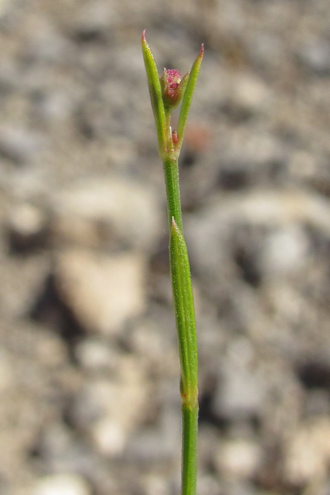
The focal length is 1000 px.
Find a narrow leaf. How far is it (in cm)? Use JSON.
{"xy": [184, 314], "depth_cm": 8.3}
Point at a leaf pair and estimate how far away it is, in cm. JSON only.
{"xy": [169, 99], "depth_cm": 8.0}
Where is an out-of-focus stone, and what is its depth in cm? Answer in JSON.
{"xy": [107, 214], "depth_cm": 19.4}
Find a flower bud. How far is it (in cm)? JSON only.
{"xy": [172, 87], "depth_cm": 8.0}
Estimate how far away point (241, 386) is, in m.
0.161
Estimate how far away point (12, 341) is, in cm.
17.4
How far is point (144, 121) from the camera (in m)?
0.227
